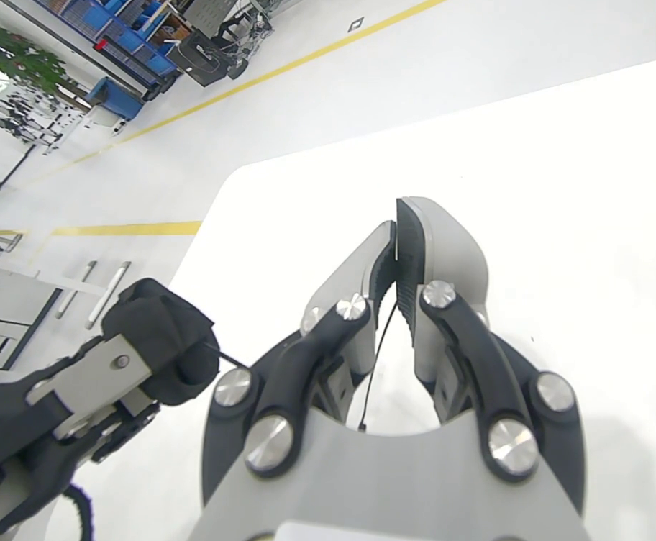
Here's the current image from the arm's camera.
[request] what is distance of the spot at x=314, y=4 to the camera
Use meters.
[reply] 2.67 metres.
[request] Need to know the nearer one: the spot at x=357, y=111 or the spot at x=93, y=201.
[reply] The spot at x=357, y=111.
[request] From the camera's viewpoint, is the spot at x=397, y=45 closer in than the spot at x=590, y=434? True or false?
[reply] False.
